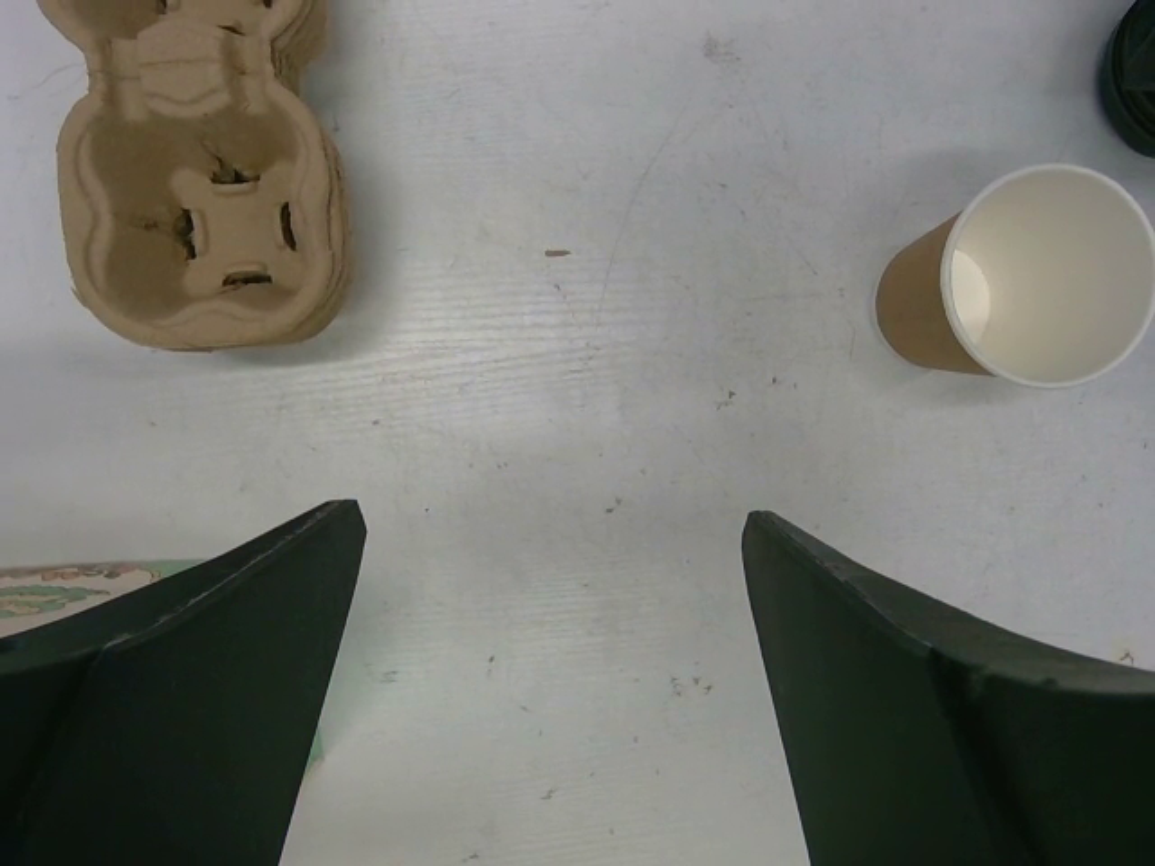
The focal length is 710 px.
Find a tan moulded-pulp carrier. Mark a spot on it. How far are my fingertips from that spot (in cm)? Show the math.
Where the fingertips would meet: at (549, 522), depth ≈ 14.9 cm
Tan moulded-pulp carrier: at (197, 201), depth ≈ 31.4 cm
Forward = object depth - fingertip depth = 31.4 - 14.9 = 16.5 cm
Right of the fingertips ≈ -16.3 cm
Down from the fingertips ≈ -12.4 cm
Total distance = √(forward² + right² + down²) = √(16.5² + (-16.3)² + (-12.4)²) = 26.3 cm
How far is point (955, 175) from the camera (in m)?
0.36
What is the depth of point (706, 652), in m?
0.37
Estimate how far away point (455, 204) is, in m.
0.35
